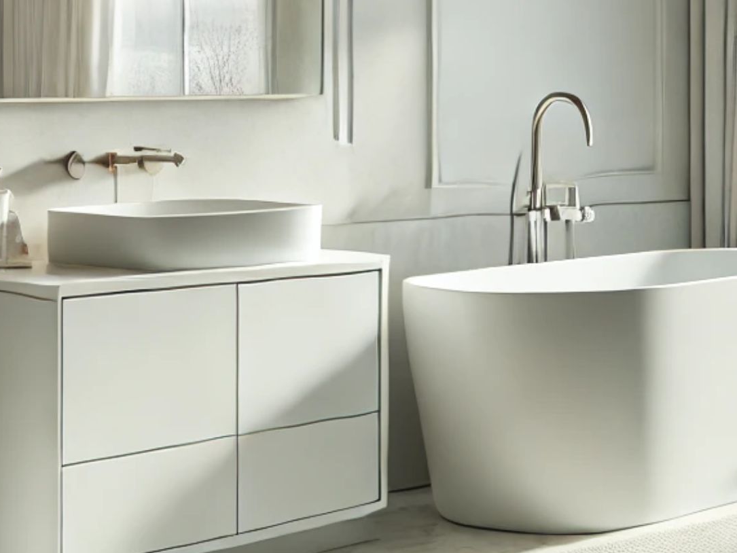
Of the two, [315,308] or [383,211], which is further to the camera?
[383,211]

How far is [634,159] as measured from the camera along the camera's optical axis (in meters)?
5.12

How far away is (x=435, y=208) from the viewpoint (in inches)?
178

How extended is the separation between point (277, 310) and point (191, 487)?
17.2 inches

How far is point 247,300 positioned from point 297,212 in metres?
0.25

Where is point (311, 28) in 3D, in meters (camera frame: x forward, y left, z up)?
(4.17, 0.15, 0.66)

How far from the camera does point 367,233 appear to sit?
4326 mm

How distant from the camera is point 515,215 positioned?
466 cm

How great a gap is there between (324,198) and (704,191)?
5.28 ft

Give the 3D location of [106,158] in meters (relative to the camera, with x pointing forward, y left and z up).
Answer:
(3.77, 0.62, 0.28)

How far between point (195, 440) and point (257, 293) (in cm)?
35

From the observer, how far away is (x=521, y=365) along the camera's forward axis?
369 centimetres

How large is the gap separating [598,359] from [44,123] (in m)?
1.41

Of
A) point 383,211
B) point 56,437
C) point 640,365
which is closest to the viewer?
point 56,437

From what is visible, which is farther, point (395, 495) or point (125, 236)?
point (395, 495)

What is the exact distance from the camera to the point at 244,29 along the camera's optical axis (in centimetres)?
401

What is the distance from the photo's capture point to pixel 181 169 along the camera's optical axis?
3.93 metres

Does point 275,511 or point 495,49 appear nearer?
point 275,511

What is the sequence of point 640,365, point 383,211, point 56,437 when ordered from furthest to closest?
point 383,211, point 640,365, point 56,437

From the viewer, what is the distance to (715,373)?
12.8 feet

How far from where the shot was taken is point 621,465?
12.4 feet

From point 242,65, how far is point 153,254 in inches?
32.2

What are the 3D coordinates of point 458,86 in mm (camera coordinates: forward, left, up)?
(4568, -263, 558)
